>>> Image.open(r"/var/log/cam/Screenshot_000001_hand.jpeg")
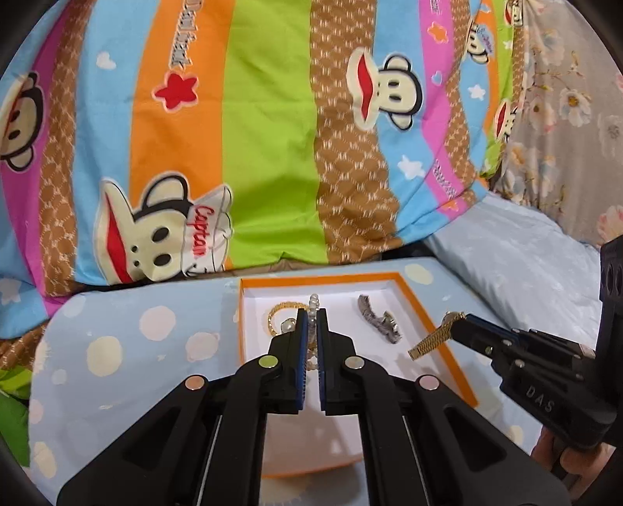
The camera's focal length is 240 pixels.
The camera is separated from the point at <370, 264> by 38.2 centimeters.
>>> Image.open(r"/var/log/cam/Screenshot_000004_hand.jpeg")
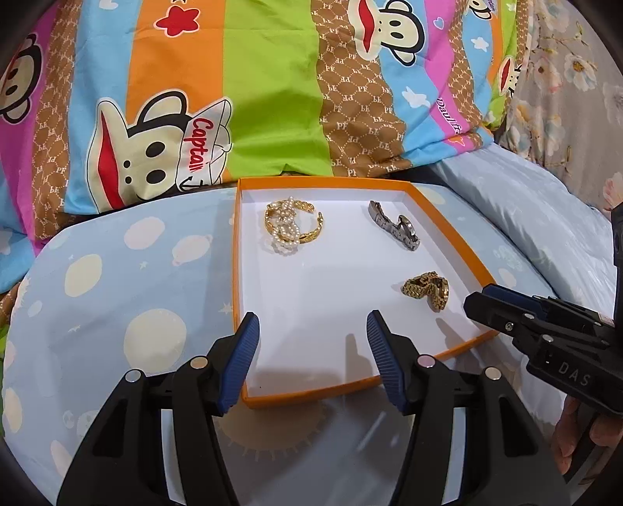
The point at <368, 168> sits 35.0 centimeters from the camera.
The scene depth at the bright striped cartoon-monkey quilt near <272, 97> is 27.3 centimeters.
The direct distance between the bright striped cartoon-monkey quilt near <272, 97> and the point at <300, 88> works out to 4.5 centimeters.
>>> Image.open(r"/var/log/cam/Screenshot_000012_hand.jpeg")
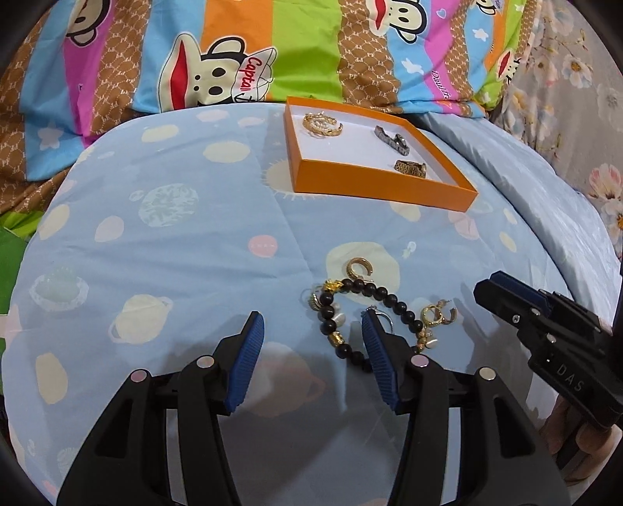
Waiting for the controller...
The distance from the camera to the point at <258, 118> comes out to 28.9 centimeters.
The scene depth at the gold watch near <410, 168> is 25.9 centimeters.
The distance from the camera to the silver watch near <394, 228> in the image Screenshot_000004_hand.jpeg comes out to 23.3 centimeters.
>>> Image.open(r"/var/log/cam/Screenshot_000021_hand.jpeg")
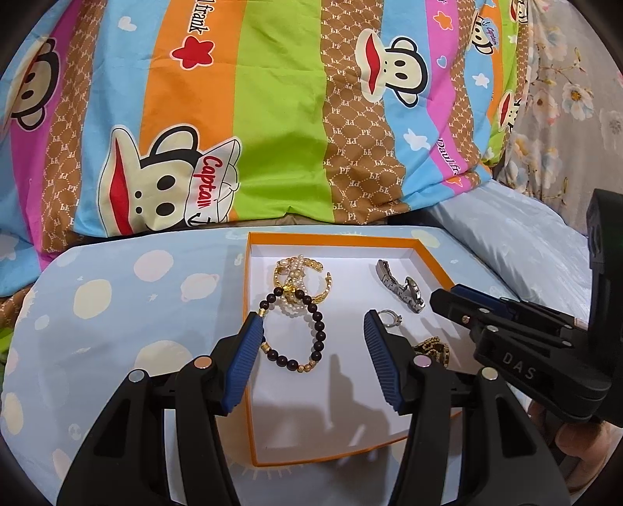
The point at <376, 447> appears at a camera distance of 11.6 centimeters.
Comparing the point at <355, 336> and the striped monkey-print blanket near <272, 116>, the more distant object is the striped monkey-print blanket near <272, 116>.
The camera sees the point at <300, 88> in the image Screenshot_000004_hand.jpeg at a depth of 28.4 centimeters.
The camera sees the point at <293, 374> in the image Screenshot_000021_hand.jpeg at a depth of 15.7 centimeters.
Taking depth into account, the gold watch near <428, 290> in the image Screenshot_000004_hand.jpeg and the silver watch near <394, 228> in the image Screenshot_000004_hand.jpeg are 7.7 centimeters apart.
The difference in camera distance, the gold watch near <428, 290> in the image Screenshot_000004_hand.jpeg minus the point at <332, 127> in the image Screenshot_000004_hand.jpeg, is -13.1 centimeters.
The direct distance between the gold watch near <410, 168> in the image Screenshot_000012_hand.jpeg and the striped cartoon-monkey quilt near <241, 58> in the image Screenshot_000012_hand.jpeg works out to 34.6 centimeters.
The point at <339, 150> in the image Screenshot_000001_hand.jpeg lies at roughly 37.8 centimeters from the camera.
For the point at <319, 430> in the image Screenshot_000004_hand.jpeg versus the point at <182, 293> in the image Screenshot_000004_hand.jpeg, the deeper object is the point at <182, 293> in the image Screenshot_000004_hand.jpeg.
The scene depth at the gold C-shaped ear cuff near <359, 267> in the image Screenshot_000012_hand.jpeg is 16.1 centimeters.
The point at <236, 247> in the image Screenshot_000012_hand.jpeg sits 15.3 centimeters from the camera.
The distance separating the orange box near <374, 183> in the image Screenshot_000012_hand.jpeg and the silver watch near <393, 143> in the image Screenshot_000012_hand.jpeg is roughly 15.9 centimeters.
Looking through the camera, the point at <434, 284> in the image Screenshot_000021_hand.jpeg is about 24.7 centimeters away.
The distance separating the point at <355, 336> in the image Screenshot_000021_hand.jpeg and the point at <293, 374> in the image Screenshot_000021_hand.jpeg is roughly 6.4 centimeters.
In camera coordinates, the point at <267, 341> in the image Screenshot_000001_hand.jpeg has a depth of 23.2 centimeters.
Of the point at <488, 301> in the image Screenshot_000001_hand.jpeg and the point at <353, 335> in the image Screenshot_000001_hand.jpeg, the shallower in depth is the point at <353, 335> in the image Screenshot_000001_hand.jpeg.
